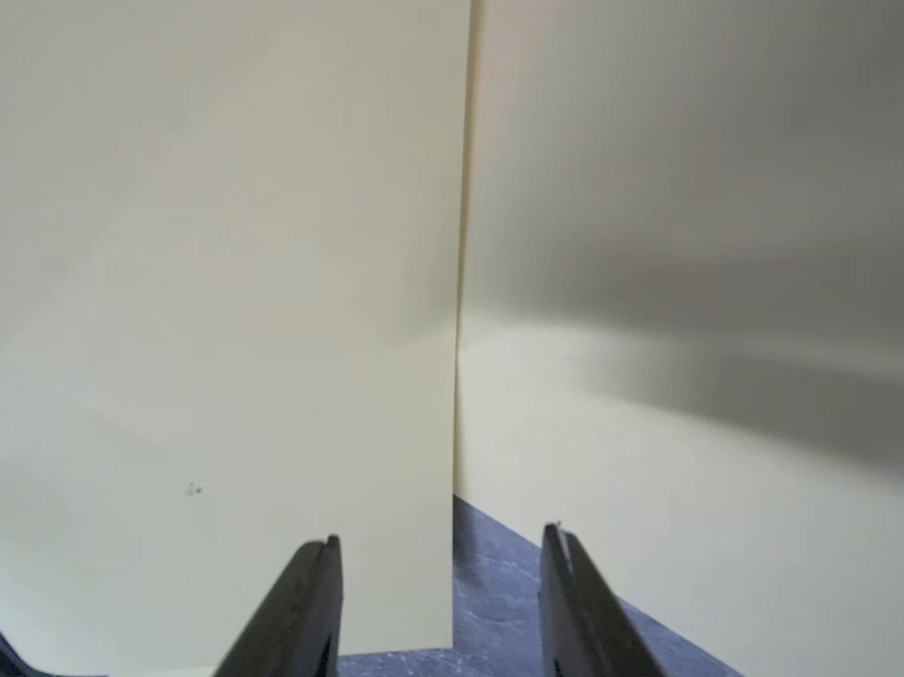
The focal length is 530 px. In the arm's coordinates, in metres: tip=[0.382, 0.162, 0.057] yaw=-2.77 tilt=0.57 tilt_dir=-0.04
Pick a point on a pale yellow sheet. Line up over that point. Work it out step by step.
Pale yellow sheet: pixel (91, 68)
Where the gripper would land: (526, 462)
Offset right in the image ≈ -0.078 m
Offset up in the image ≈ 0.086 m
Image right, in the arm's axes = (cos(yaw), sin(yaw)) = (cos(-2.77), sin(-2.77)) = (-0.932, -0.363)
Image up, in the arm's axes = (-sin(yaw), cos(yaw)) = (0.363, -0.932)
Move = offset right × image right + offset up × image up = -0.078 × (-0.932, -0.363) + 0.086 × (0.363, -0.932) = (0.104, -0.052) m
New position = tip + move = (0.382, 0.162) + (0.104, -0.052) = (0.486, 0.110) m
Distance to move = √(0.104² + (-0.052)²) = 0.116 m
Already lined up (within 0.02 m)? 0.116 ≥ 0.02, so no
